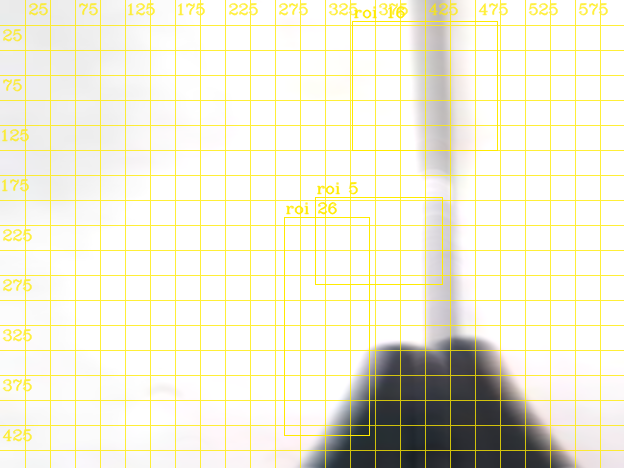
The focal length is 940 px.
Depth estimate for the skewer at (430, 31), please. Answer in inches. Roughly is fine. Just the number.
7

